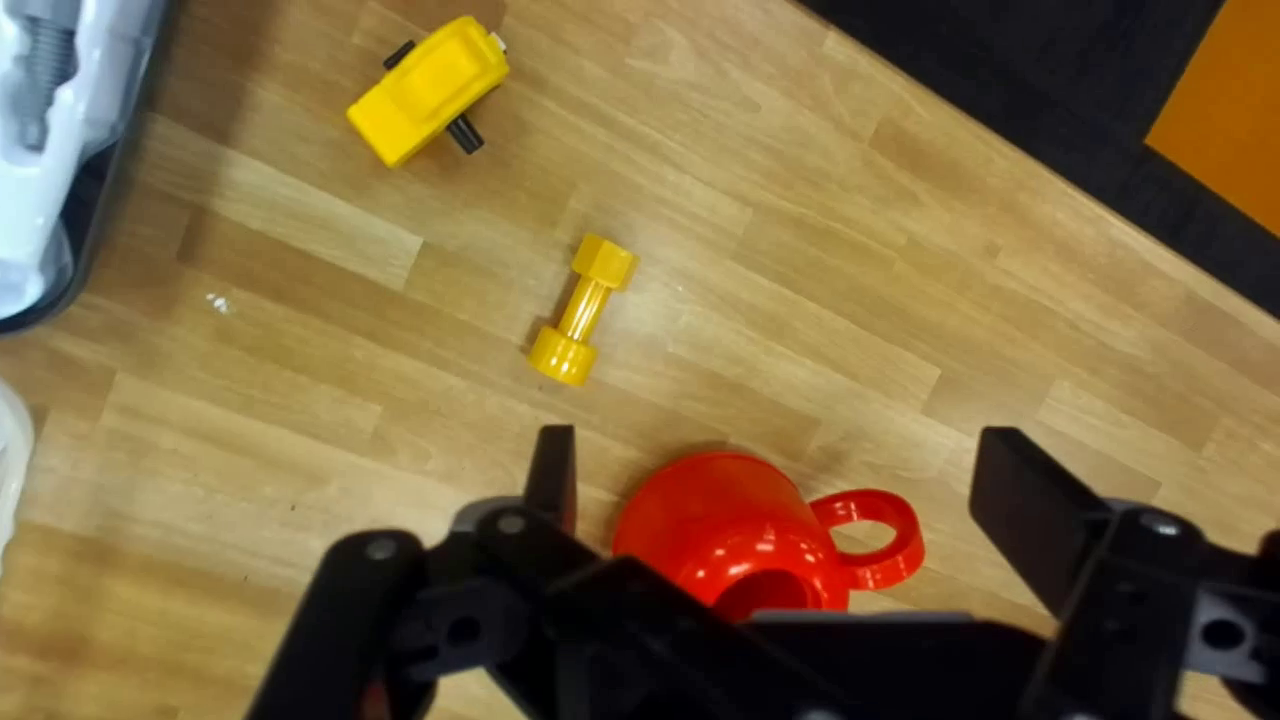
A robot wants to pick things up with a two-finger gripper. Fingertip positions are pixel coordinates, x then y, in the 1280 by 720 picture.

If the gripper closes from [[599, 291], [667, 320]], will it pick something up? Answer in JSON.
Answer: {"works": false, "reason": "finger_hits_object"}

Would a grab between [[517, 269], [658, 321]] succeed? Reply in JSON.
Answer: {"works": true}

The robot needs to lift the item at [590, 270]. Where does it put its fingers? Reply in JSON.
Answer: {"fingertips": [[545, 290], [615, 322]]}

